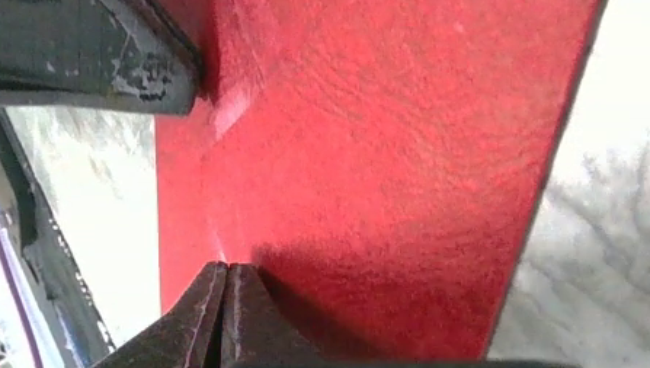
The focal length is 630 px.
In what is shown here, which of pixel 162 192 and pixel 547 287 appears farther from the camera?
pixel 162 192

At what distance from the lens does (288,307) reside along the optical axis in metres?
0.140

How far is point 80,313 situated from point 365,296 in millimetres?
251

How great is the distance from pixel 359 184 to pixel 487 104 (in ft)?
0.100

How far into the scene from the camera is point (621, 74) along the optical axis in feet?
0.236

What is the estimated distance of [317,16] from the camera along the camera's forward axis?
0.105 m

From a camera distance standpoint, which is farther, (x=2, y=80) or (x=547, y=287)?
(x=2, y=80)

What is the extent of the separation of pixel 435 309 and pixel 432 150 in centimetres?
2.7

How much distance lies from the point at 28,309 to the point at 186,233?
1.118ft

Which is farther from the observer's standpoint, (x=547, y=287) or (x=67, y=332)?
(x=67, y=332)

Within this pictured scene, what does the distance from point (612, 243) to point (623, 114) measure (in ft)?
0.051

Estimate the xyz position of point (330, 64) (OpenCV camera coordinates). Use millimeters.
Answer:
(1, -20, 106)

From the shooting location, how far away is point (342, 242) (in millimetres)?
117

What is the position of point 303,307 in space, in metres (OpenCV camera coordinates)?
(-0.005, 0.026, 0.135)

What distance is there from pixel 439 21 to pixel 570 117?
2.1 cm

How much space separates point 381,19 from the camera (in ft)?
0.310

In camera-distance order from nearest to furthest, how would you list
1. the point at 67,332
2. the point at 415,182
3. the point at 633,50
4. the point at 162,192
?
the point at 633,50
the point at 415,182
the point at 162,192
the point at 67,332

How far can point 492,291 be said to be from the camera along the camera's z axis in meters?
0.093

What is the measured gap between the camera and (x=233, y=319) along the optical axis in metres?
0.104

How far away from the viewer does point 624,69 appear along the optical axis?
0.235ft

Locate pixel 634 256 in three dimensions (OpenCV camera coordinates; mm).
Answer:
(36, 8, 77)

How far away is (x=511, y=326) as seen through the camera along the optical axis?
3.70 inches

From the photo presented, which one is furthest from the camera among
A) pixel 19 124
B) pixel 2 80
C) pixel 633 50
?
pixel 19 124
